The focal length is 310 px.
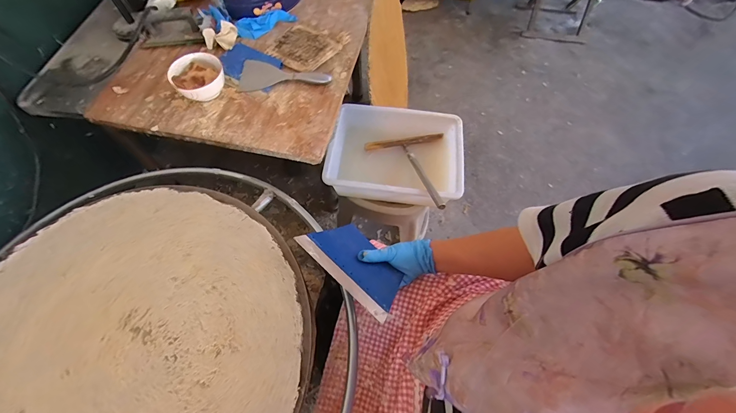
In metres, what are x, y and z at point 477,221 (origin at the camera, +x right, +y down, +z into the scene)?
(0.425, 0.058, 1.216)

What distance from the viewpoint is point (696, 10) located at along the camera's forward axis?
171.9 cm

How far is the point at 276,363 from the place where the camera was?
478 millimetres

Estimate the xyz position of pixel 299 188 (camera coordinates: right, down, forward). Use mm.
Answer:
(-284, -75, 1285)

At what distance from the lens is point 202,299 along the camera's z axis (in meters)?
0.516

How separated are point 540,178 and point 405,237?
726mm

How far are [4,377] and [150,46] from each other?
774 millimetres

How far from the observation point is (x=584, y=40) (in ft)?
5.682

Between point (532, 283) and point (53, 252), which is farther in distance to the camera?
point (53, 252)

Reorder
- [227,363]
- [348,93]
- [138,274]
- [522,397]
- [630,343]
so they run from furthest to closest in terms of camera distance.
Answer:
[348,93] > [138,274] > [227,363] > [522,397] > [630,343]

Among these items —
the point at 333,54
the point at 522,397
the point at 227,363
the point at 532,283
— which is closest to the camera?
the point at 522,397

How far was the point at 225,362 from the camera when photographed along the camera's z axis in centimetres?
47.7

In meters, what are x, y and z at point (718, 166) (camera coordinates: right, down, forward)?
(1.510, -0.175, 1.347)

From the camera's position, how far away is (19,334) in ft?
1.623

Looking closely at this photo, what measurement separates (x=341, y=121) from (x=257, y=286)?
0.559 metres

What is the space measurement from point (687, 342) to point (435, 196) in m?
0.595

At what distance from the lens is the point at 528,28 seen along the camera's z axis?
1.817 metres

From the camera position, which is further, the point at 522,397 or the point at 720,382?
the point at 522,397

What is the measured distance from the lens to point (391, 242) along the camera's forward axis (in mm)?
1195

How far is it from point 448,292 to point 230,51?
0.789 m

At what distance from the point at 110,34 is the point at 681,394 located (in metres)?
1.273

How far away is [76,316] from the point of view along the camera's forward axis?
50.8 cm
